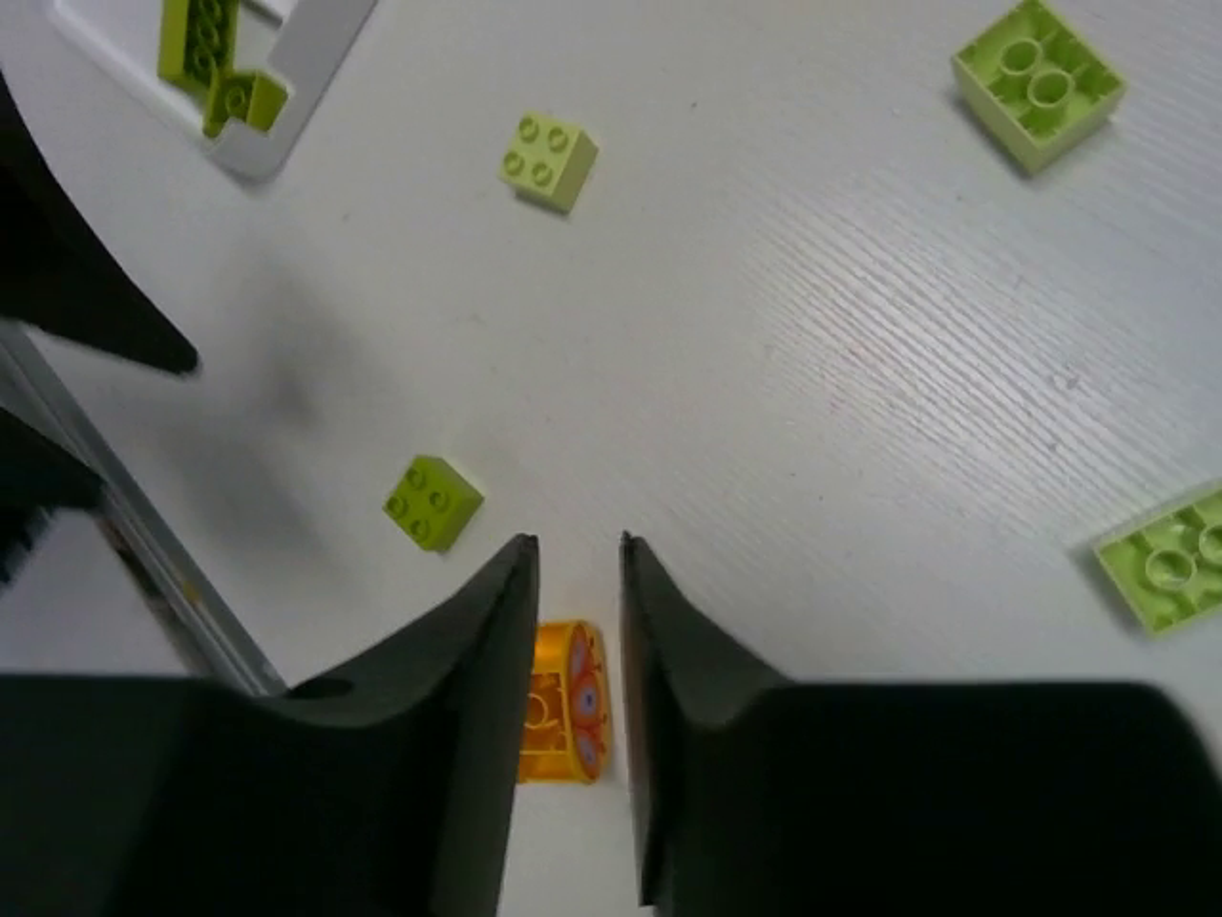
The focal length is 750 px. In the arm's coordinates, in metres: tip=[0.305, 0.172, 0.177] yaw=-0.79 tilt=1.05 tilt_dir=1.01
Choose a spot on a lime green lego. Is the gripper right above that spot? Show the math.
Lime green lego: pixel (1041, 90)
Going straight down, the gripper lands at: (744, 558)
Error right in the picture ~ 0.110 m
Error up in the picture ~ 0.162 m
Picture right, in the arm's axes = (cos(yaw), sin(yaw)) = (cos(-0.79), sin(-0.79)) = (0.704, -0.710)
Picture up, in the arm's axes = (-sin(yaw), cos(yaw)) = (0.710, 0.704)
Move = error right * picture right + error up * picture up = 0.110 * (0.704, -0.710) + 0.162 * (0.710, 0.704) = (0.192, 0.036) m
Goal = tip + move = (0.305, 0.172) + (0.192, 0.036) = (0.497, 0.208) m
Length of the move = sqrt(0.192**2 + 0.036**2) = 0.195 m
Lined up (within 0.02 m)? 0.195 >= 0.02, so no
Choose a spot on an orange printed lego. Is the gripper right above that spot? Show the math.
Orange printed lego: pixel (566, 736)
Going straight down, the gripper lands at: (744, 558)
Error right in the picture ~ -0.061 m
Error up in the picture ~ -0.067 m
Picture right, in the arm's axes = (cos(yaw), sin(yaw)) = (cos(-0.79), sin(-0.79)) = (0.704, -0.710)
Picture up, in the arm's axes = (-sin(yaw), cos(yaw)) = (0.710, 0.704)
Move = error right * picture right + error up * picture up = -0.061 * (0.704, -0.710) + (-0.067) * (0.710, 0.704) = (-0.091, -0.004) m
Goal = tip + move = (0.305, 0.172) + (-0.091, -0.004) = (0.214, 0.168) m
Length of the move = sqrt((-0.091)**2 + (-0.004)**2) = 0.091 m
Lined up (within 0.02 m)? 0.091 >= 0.02, so no
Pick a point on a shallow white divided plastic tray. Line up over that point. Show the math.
Shallow white divided plastic tray: pixel (298, 39)
Going straight down, the gripper lands at: (744, 558)
Error right in the picture ~ -0.217 m
Error up in the picture ~ 0.259 m
Picture right, in the arm's axes = (cos(yaw), sin(yaw)) = (cos(-0.79), sin(-0.79)) = (0.704, -0.710)
Picture up, in the arm's axes = (-sin(yaw), cos(yaw)) = (0.710, 0.704)
Move = error right * picture right + error up * picture up = -0.217 * (0.704, -0.710) + 0.259 * (0.710, 0.704) = (0.031, 0.336) m
Goal = tip + move = (0.305, 0.172) + (0.031, 0.336) = (0.336, 0.508) m
Length of the move = sqrt(0.031**2 + 0.336**2) = 0.337 m
Lined up already (within 0.02 m)? 0.337 >= 0.02, so no
